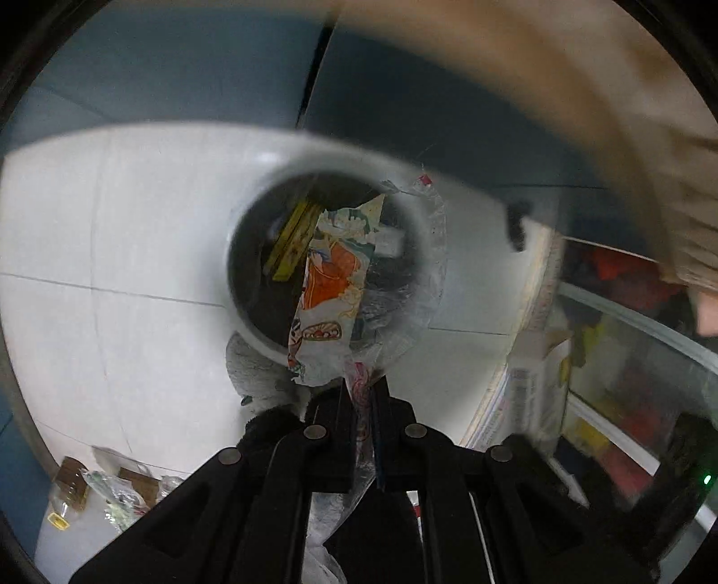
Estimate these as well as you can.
distance between the round white trash bin seen at x=255, y=205 and the yellow packet seen at x=296, y=240 (cm):
14.2
distance between the surface at x=341, y=224 and the surface at x=442, y=153 (cm):
30.5
distance between the surface at x=229, y=263 and the surface at x=350, y=174 (cm):
16.7
distance between the surface at x=321, y=298 and the surface at x=435, y=392 (cm):
72.2
